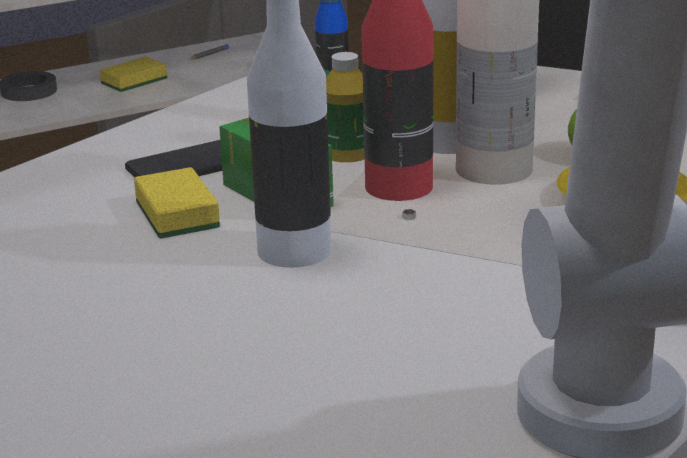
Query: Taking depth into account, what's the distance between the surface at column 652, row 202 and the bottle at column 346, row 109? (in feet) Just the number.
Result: 2.1
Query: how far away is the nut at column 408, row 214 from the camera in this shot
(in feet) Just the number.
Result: 4.7
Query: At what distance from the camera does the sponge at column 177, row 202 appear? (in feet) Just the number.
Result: 4.6
